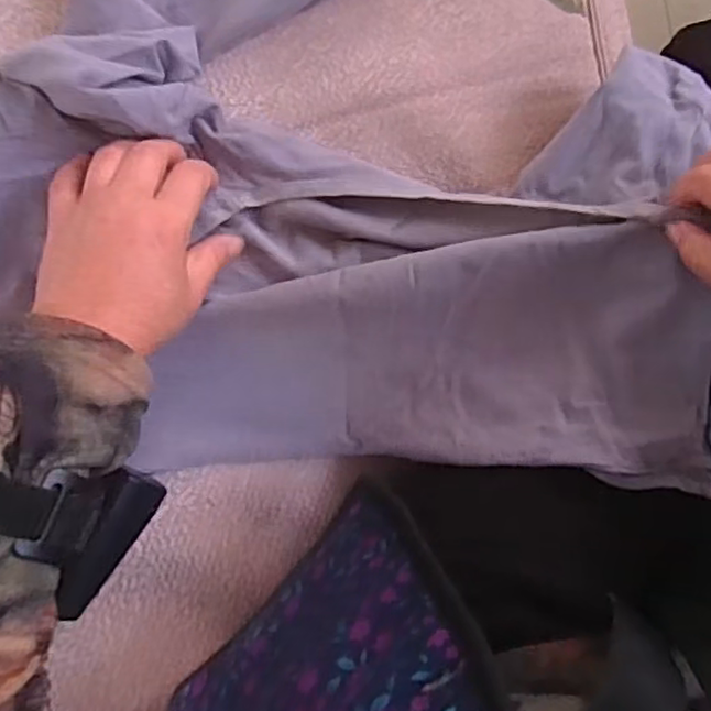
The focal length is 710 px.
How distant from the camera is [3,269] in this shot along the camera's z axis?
40.3cm

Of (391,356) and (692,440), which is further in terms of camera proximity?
(391,356)

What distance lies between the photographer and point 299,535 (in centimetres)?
44.1

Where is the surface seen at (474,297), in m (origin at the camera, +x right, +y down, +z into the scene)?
(0.066, -0.032, 0.381)

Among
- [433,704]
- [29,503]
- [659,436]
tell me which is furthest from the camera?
[659,436]

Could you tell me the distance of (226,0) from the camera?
15.99 inches

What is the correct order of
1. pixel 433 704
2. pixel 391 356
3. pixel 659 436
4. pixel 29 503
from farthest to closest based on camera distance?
pixel 391 356
pixel 659 436
pixel 29 503
pixel 433 704

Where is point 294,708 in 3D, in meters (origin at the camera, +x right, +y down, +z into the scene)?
(-0.022, 0.133, 0.293)

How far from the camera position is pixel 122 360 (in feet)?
1.079

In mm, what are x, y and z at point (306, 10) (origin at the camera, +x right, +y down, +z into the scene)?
(-30, -214, 419)

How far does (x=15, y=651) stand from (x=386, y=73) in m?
0.338

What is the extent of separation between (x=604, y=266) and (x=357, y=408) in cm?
16.2

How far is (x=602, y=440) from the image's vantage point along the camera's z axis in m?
0.347

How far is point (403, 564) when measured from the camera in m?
0.332

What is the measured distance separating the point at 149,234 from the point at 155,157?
49 millimetres

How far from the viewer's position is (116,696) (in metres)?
0.439

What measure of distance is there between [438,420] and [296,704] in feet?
0.510

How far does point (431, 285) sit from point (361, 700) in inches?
7.85

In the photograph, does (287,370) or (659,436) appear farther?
(287,370)

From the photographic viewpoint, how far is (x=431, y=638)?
0.916ft

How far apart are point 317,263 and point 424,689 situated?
22.4 centimetres

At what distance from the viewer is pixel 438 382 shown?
1.306 feet

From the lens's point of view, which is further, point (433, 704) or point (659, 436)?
point (659, 436)
